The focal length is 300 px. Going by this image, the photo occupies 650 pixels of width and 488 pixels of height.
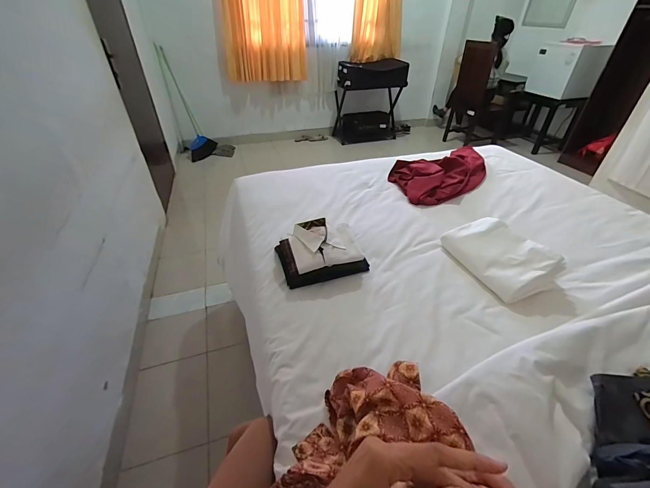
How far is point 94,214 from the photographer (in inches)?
45.29

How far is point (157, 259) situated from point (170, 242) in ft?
0.48

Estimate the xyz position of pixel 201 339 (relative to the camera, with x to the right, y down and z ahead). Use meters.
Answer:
(-0.619, 0.481, 1.514)

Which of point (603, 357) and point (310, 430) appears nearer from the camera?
point (310, 430)

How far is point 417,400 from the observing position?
45.6 cm

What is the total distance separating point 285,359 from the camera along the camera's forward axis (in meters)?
0.69

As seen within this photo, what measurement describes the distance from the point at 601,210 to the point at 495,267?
666 millimetres

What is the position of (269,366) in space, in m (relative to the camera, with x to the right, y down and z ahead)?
(-0.128, 0.281, 0.692)

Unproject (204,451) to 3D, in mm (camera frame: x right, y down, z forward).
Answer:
(-442, 761, 1107)

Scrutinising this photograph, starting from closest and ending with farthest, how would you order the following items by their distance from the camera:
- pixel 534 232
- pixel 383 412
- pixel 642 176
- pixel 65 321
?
pixel 383 412
pixel 65 321
pixel 534 232
pixel 642 176

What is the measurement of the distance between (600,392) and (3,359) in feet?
4.52

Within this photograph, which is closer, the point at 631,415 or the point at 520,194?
the point at 631,415

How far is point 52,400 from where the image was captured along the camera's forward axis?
0.90m

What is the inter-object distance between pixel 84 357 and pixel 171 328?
0.46 metres

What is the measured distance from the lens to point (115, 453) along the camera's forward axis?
3.347 feet

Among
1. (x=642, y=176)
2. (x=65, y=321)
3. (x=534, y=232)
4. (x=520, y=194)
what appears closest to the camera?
(x=65, y=321)

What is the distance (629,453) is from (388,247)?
665 millimetres

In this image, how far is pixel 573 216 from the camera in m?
1.14

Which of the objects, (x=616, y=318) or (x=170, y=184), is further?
(x=170, y=184)

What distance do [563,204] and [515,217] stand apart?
0.23 m

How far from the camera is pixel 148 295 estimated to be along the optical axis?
149.7 centimetres

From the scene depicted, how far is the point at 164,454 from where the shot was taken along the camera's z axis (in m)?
1.08

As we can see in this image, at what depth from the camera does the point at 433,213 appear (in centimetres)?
115.0
